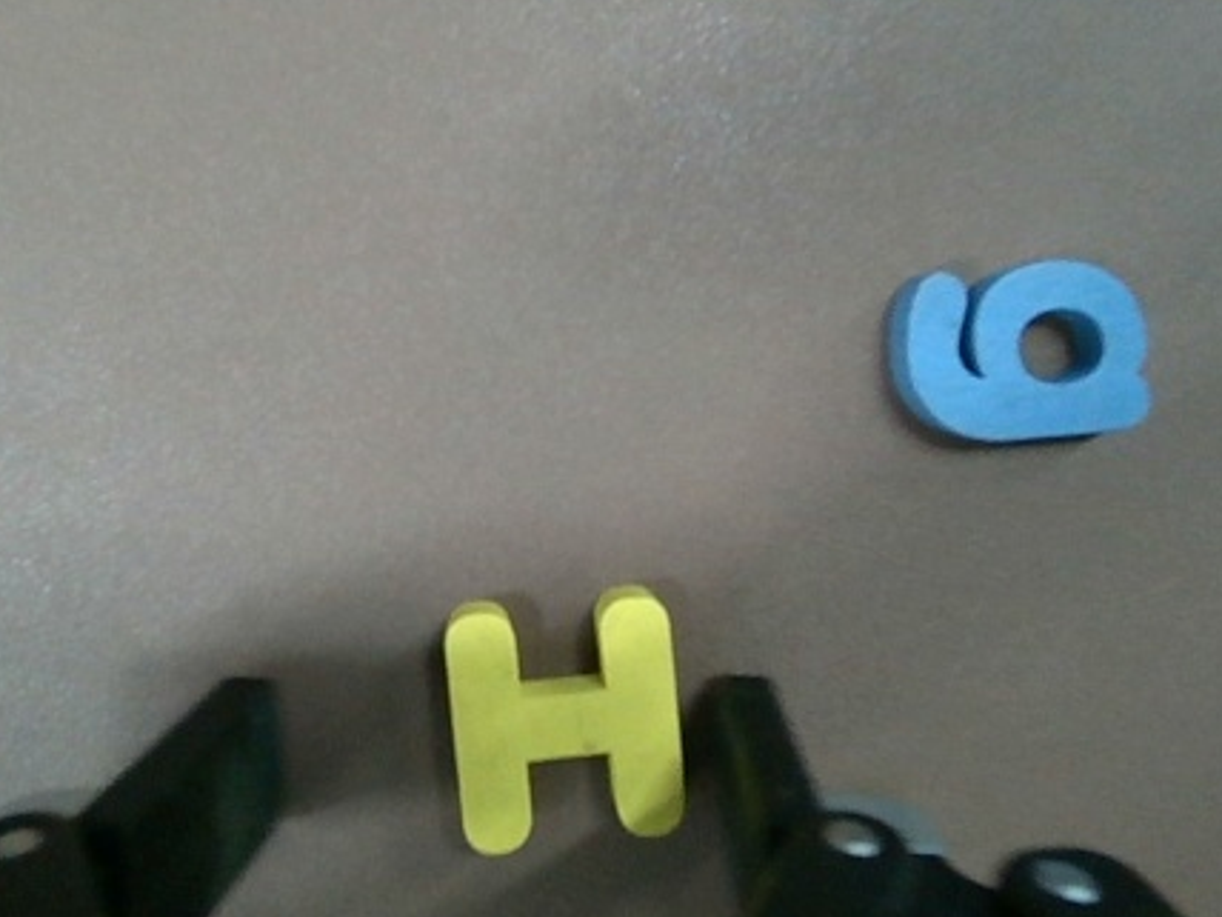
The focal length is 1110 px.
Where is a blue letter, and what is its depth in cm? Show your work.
Position in the image: (1020, 355)
Edges: (889, 365), (1148, 342)
Apparent size = √((1148 - 889)² + (365 - 342)²) = 260 px
Actual size ≈ 3.4 cm
Depth = focal length · actual size / apparent size = 1110 · 3.4 / 260 = 14.5 cm
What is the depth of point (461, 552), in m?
0.149
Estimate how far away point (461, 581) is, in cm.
14.9
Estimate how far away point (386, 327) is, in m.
0.148
